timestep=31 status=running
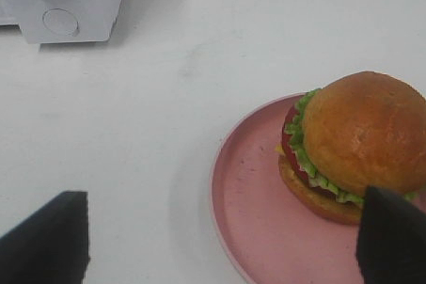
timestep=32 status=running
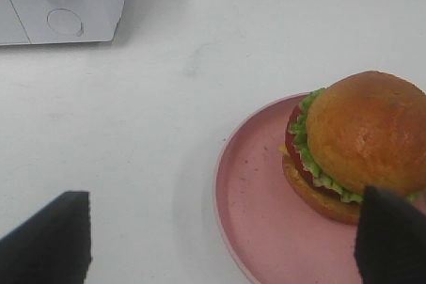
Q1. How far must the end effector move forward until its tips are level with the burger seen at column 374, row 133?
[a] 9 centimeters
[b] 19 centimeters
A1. [b] 19 centimeters

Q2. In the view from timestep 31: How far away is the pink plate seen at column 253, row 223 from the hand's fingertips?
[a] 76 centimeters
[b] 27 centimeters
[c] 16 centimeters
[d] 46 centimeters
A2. [b] 27 centimeters

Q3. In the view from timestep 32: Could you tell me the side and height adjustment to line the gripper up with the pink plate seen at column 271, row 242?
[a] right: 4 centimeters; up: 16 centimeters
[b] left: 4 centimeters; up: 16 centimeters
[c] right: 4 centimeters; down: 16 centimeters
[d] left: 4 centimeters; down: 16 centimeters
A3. [c] right: 4 centimeters; down: 16 centimeters

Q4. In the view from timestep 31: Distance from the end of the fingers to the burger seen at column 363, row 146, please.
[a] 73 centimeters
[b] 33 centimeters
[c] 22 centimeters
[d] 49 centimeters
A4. [c] 22 centimeters

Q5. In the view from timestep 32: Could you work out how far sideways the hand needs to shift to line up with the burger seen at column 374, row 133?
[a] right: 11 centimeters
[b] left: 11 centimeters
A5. [a] right: 11 centimeters

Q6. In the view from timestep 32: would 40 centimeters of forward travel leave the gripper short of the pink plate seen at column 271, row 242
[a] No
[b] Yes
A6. [a] No

